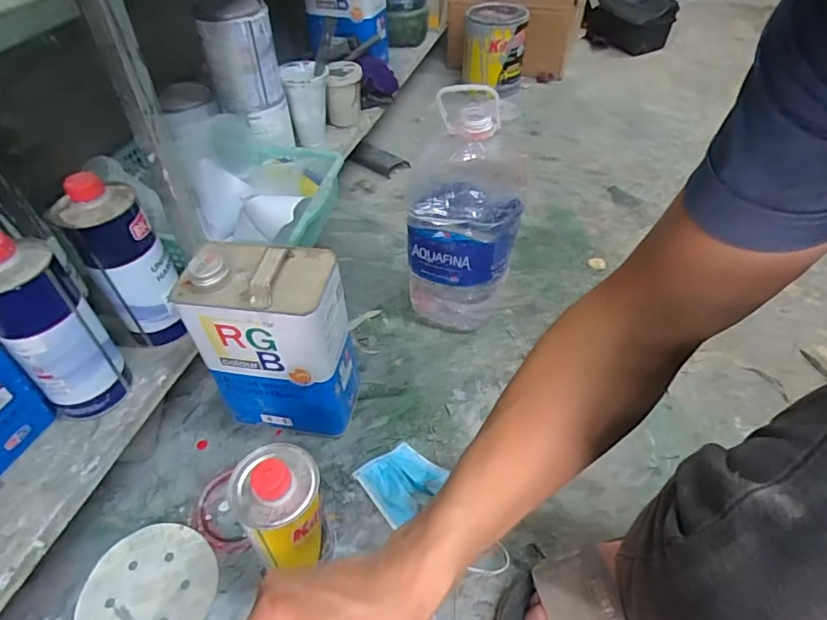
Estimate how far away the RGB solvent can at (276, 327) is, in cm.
66.3
